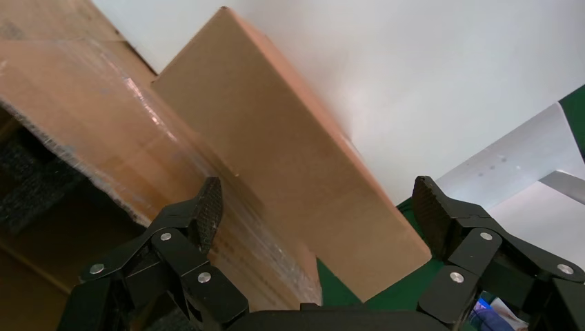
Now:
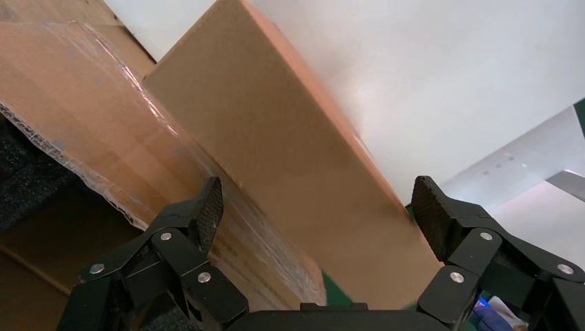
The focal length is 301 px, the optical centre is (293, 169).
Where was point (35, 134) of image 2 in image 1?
[49, 139]
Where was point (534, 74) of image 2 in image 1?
[514, 77]
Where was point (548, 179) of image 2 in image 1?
[541, 179]
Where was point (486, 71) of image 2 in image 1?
[468, 75]
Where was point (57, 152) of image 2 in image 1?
[68, 155]
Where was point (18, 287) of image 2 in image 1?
[26, 289]
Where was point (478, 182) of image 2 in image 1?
[473, 184]
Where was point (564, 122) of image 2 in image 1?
[551, 120]
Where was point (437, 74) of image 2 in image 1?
[421, 79]
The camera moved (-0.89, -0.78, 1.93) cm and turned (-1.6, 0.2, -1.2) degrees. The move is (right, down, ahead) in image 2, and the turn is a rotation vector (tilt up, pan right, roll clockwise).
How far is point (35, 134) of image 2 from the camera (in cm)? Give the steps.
In image 1: (49, 139)
Lens distortion: small
With the camera's turn undone = (49, 139) rotated by (1.6, -0.2, 1.2) degrees = (47, 125)
Parallax in x = 47 − 35 = 12 px
Pixels from centre = 47 − 293 = -246 px
Depth = (focal length × move right − pixels from centre × move ahead) / parallax = (301 × (-0.89) − (-246) × 1.93) / 12 = (-267.89 − (-474.78)) / 12 = 206.89 / 12 = 17.2 cm
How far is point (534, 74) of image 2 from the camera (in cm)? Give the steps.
In image 1: (514, 77)
Lens distortion: small
With the camera's turn undone = (514, 77) rotated by (1.6, -0.2, 1.2) degrees = (516, 73)
Parallax in x = 516 − 534 = -18 px
Pixels from centre = 516 − 293 = 223 px
Depth = (focal length × move right − pixels from centre × move ahead) / parallax = (301 × (-0.89) − 223 × 1.93) / (-18) = (-267.89 − 430.39) / (-18) = -698.28 / (-18) = 38.8 cm
